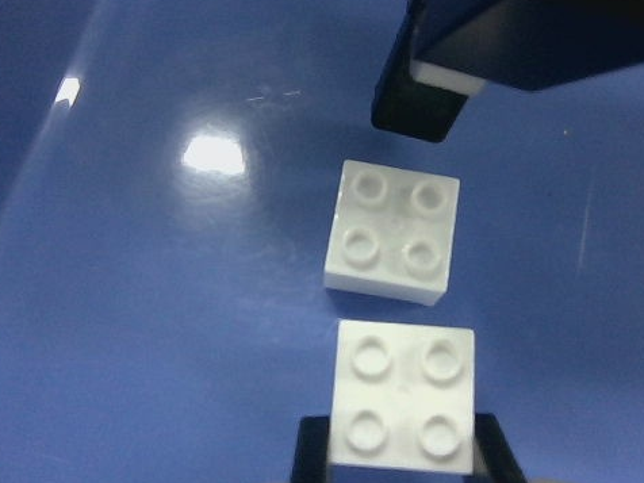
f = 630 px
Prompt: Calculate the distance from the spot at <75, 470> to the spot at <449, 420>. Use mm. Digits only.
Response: 99

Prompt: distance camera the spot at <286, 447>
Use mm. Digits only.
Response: 168

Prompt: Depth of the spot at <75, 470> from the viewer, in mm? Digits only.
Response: 167

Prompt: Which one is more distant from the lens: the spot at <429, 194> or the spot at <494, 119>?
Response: spot at <494, 119>

